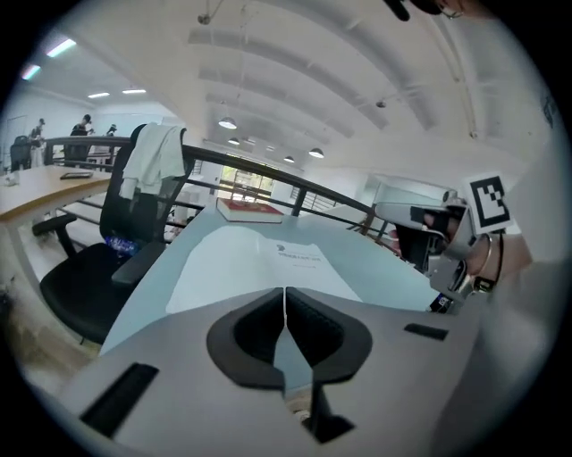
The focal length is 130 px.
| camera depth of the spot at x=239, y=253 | 11.1 inches |
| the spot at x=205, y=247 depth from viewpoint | 10.4 inches |
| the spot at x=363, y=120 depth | 125.1 inches |
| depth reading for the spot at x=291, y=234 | 21.7 inches |
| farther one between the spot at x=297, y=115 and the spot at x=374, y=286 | the spot at x=297, y=115 |
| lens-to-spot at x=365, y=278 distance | 14.6 inches |
